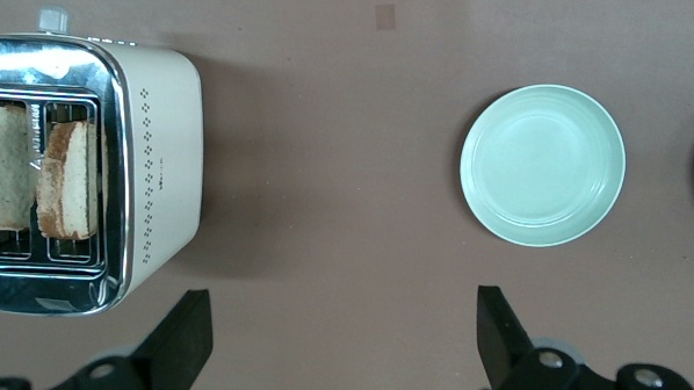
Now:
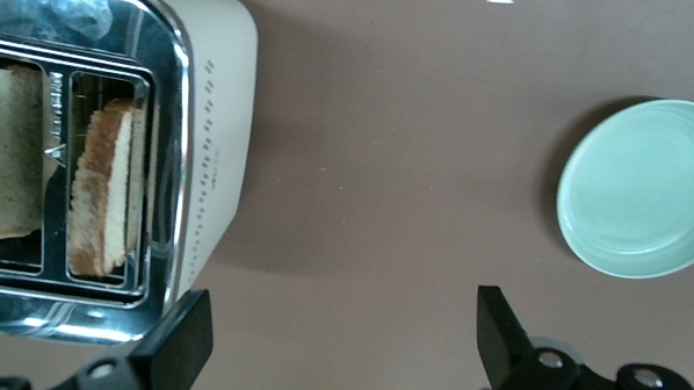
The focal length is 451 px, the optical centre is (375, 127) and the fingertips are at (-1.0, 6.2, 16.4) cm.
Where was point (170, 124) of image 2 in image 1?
[113, 133]
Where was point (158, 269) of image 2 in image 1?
[113, 246]
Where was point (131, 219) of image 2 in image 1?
[92, 208]
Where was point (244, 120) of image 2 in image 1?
[192, 142]
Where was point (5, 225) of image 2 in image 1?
[3, 220]
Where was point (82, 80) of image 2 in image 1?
[57, 112]
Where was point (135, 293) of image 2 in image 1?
[98, 268]
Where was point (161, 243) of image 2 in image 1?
[114, 225]
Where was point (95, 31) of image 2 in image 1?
[58, 73]
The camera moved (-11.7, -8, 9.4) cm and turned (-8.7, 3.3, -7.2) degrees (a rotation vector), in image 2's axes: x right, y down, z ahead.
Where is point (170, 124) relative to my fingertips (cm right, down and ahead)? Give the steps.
Same point in image 1: (113, 133)
Lens distortion: small
With the camera's turn undone = (113, 133) rotated by (8.7, -3.3, 7.2) degrees = (78, 27)
Disparity in y = 27 − 124 = -97 px
Pixels from centre = 27 − 127 = -100 px
Depth = (focal length × move down − pixels from centre × move ahead) ÷ disparity = (451 × (-8) − (-100) × 9.4) ÷ (-97) = (-3608 − (-940)) ÷ (-97) = -2668 ÷ (-97) = 27.5 cm
Right of the camera = (x − centre x) × depth ÷ focal length = (170 − 375) × 27.5 ÷ 451 = -12.5 cm
Down from the camera = (y − centre y) × depth ÷ focal length = (124 − 127) × 27.5 ÷ 451 = -0.2 cm
From the fingertips = (right, down, depth) − fingertips = (-12.5, -0.2, 27.5) − (-1.0, 6.2, 16.4) = (-11.5, -6.4, 11.1) cm
Would the fingertips close on that exact spot? no
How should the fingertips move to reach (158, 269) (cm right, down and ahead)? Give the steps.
Same point in image 1: (113, 246)
Lens distortion: small
With the camera's turn undone = (113, 246) rotated by (8.7, -3.3, 7.2) degrees = (75, 143)
Disparity in y = 143 − 269 = -126 px
Pixels from centre = 143 − 127 = 16 px
Depth = (focal length × move down − pixels from centre × move ahead) ÷ disparity = (451 × (-8) − 16 × 9.4) ÷ (-126) = (-3608 − 150.4) ÷ (-126) = -3758.4 ÷ (-126) = 29.8 cm
Right of the camera = (x − centre x) × depth ÷ focal length = (158 − 375) × 29.8 ÷ 451 = -14.3 cm
Down from the camera = (y − centre y) × depth ÷ focal length = (269 − 127) × 29.8 ÷ 451 = 9.4 cm
From the fingertips = (right, down, depth) − fingertips = (-14.3, 9.4, 29.8) − (-1.0, 6.2, 16.4) = (-13.3, 3.2, 13.4) cm
Would the fingertips close on that exact spot? no
